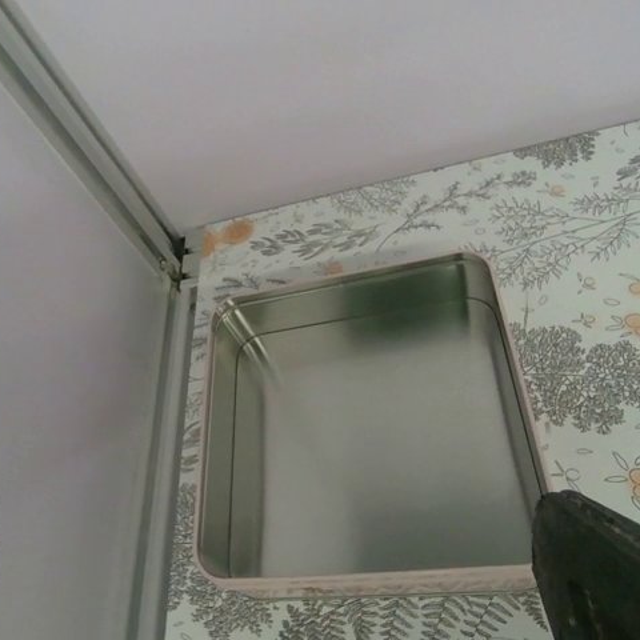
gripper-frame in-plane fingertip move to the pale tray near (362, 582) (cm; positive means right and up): [5.1, -16.0]
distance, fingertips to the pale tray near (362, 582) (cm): 21.0
